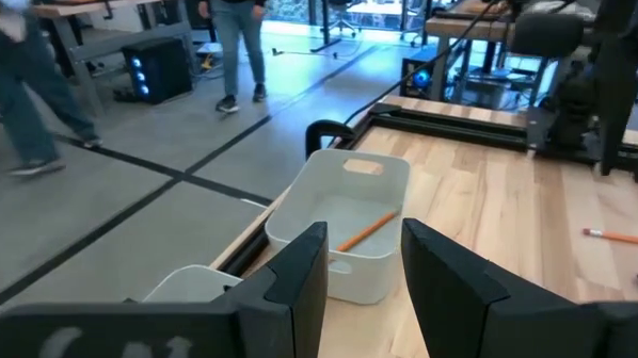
After going 20 cm forward, am I still short of the pale grey bin at (343, 197)? Yes or no?
yes
